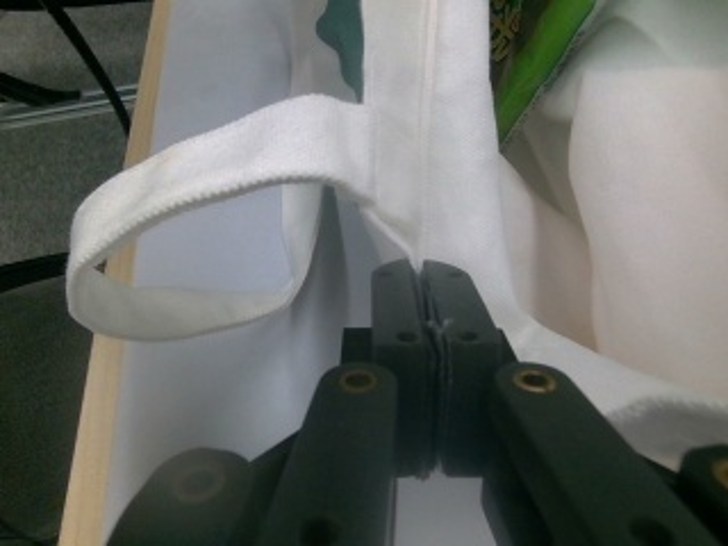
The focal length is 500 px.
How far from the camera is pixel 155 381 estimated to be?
210 mm

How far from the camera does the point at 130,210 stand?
0.095 meters

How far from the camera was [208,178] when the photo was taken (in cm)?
9.4

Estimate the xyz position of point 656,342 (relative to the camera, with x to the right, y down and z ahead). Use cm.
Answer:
(11.2, 2.7, 18.7)

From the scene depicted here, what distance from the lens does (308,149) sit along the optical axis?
0.100 meters

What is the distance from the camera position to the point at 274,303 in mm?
215

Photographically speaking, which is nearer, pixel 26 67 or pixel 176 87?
pixel 176 87

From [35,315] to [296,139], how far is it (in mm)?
314

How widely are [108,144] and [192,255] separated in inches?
45.71

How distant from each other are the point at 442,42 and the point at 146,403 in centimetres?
17.7

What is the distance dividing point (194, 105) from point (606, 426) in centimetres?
29.0

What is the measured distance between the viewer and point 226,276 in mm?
233

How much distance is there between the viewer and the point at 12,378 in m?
0.308

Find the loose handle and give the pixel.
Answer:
[187,214]

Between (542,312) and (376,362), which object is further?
(542,312)

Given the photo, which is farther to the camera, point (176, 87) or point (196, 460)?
point (176, 87)

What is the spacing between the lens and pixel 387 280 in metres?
0.098

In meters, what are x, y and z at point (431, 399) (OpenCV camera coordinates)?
(0.011, 0.021, 0.080)
